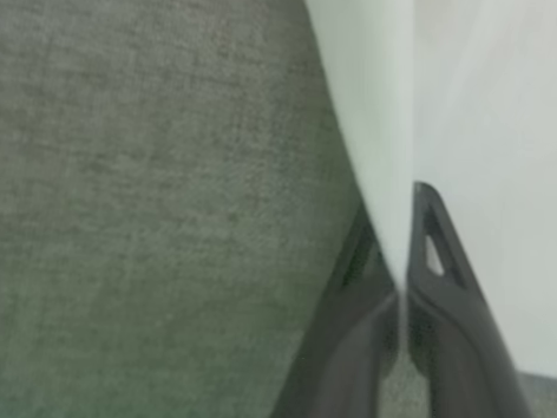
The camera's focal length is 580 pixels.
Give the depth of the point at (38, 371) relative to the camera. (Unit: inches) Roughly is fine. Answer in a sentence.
The estimated depth of the point at (38, 371) from the camera is 4 in.
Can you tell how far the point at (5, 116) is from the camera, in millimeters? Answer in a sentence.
The depth of the point at (5, 116) is 93 mm.
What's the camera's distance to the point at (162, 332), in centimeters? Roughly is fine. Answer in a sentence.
The point at (162, 332) appears at a camera distance of 10 cm.
